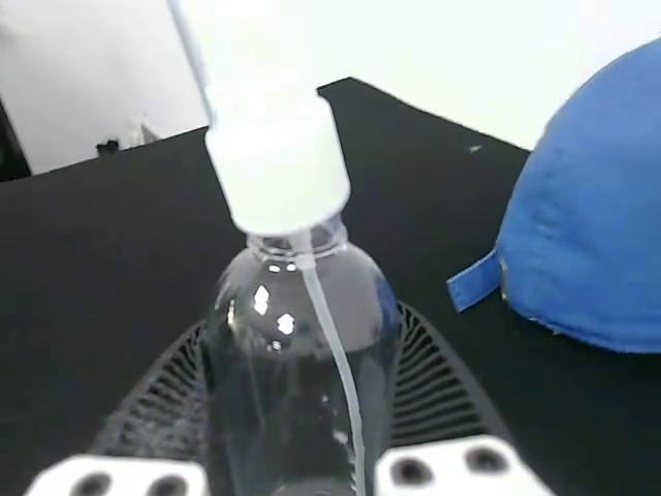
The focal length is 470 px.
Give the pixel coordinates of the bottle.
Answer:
(301,342)

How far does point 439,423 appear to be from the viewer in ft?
0.284

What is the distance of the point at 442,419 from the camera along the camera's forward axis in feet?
0.287
